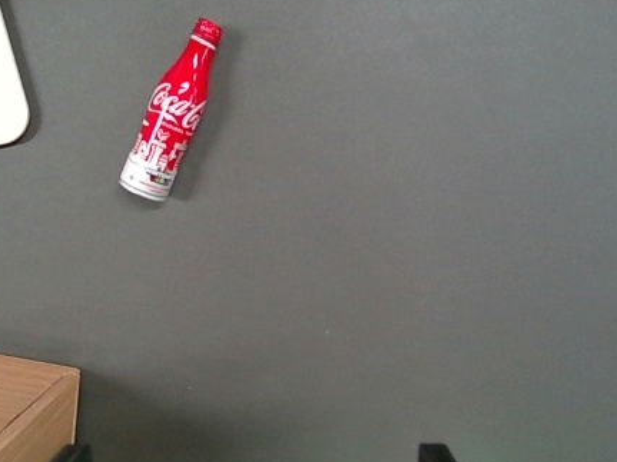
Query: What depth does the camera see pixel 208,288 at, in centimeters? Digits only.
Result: 62.8
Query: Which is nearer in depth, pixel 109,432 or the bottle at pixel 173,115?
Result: bottle at pixel 173,115
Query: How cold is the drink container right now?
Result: I can't tell its temperature from a photo.
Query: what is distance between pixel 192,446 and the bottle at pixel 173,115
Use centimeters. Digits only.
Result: 39.7
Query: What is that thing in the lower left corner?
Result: A light brown wooden box-like object
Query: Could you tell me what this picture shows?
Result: A gray surface seen from above has a red and white bottle lying on it, with a wooden object and a white rounded object partly visible at the left edge.
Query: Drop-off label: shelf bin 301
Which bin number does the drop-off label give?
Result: The label gives shelf bin 301.
